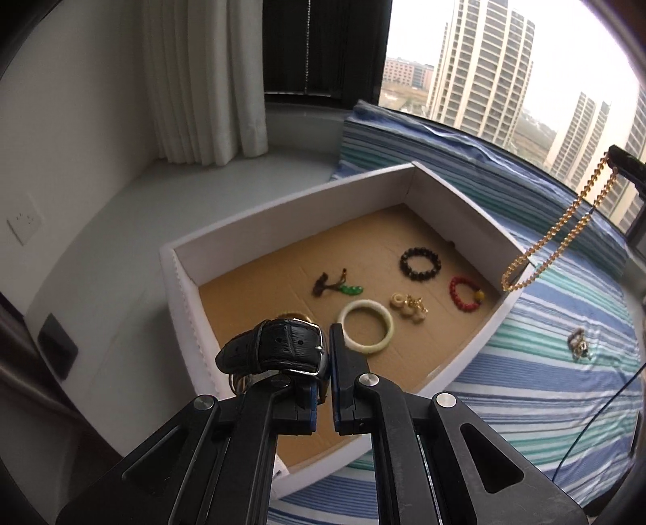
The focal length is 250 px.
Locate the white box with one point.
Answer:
(282, 210)

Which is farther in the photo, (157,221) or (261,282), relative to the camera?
(157,221)

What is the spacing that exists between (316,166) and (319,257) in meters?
0.306

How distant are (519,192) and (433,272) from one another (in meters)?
0.412

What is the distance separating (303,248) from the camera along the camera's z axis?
15.95 inches

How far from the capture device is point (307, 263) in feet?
1.267

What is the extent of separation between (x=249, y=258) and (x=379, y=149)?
417 mm

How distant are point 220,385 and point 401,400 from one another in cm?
17.3

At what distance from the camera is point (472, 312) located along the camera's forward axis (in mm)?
342

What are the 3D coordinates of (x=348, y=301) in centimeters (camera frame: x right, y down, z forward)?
(3.8, 4.9, 34.8)

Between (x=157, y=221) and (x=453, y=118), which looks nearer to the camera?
(x=157, y=221)

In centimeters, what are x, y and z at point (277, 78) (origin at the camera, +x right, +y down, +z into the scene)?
(-13.3, -57.7, 59.8)

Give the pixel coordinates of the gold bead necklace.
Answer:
(557, 228)

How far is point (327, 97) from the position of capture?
615mm

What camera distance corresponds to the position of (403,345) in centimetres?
30.8

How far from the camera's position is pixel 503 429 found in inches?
8.73

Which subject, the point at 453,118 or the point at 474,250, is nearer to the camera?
the point at 474,250

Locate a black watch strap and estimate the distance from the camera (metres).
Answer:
[274, 349], 0.084 metres

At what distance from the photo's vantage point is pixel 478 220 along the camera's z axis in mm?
365

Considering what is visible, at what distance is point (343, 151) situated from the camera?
0.584m
